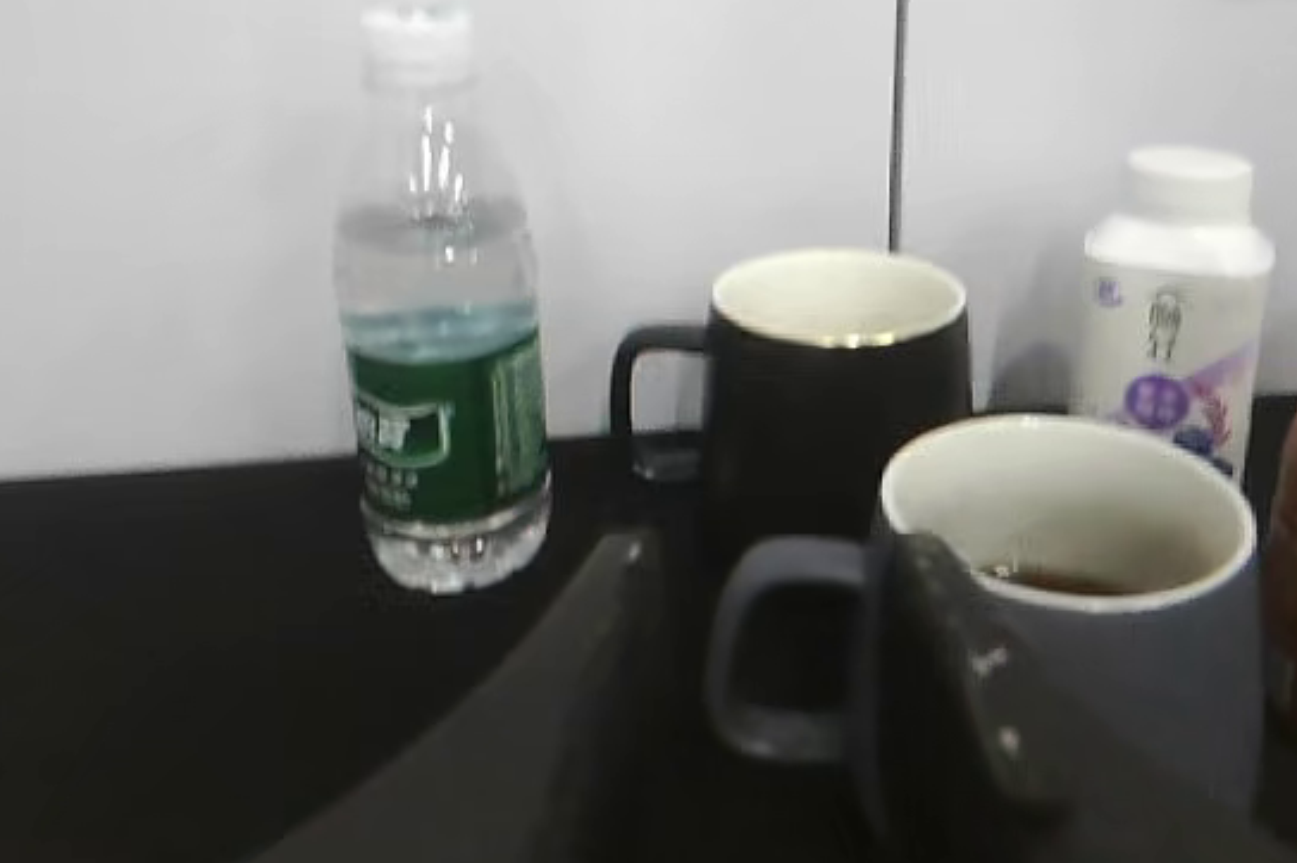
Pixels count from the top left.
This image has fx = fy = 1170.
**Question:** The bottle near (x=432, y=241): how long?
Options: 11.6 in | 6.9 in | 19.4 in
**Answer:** 6.9 in

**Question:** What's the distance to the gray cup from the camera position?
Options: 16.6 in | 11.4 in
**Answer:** 11.4 in

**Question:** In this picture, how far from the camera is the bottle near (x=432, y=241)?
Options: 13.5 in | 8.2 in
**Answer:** 13.5 in

